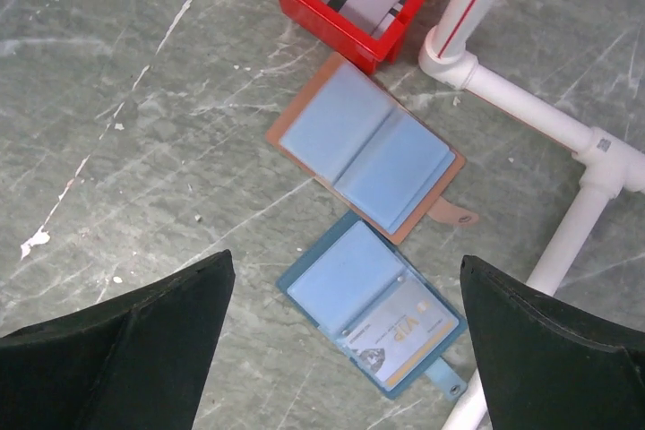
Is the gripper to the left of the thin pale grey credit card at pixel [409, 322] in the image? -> yes
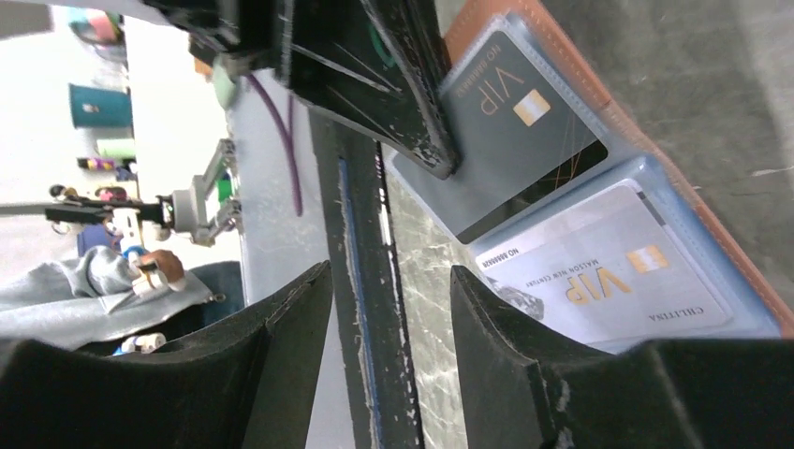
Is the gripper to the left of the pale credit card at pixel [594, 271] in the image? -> yes
